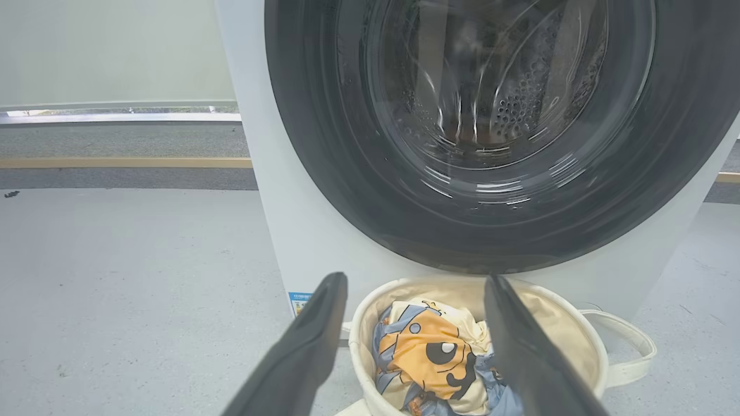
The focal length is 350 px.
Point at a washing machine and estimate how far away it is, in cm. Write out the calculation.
Location: (491, 136)
Edge pixels: (251, 158), (725, 158)
Apparent size = 725 - 251 = 474 px
Physical size ≈ 59.3 cm
Depth = focal length × physical size / apparent size = 350 × 59.3 / 474 = 43.8 cm
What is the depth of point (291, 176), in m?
0.444
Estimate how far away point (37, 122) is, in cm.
111.9
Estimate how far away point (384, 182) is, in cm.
44.1
